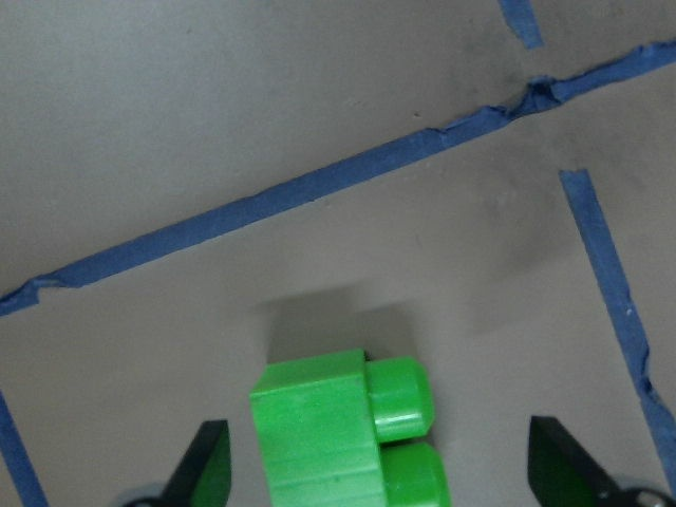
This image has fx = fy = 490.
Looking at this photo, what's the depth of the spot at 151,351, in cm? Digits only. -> 19.3
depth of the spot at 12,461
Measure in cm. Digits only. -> 19.8
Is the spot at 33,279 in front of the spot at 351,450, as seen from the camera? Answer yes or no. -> no
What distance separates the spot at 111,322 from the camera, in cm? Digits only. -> 19.3
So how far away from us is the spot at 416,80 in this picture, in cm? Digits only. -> 18.0
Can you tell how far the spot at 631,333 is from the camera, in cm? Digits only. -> 18.2
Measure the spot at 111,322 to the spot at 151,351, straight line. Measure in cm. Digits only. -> 1.9
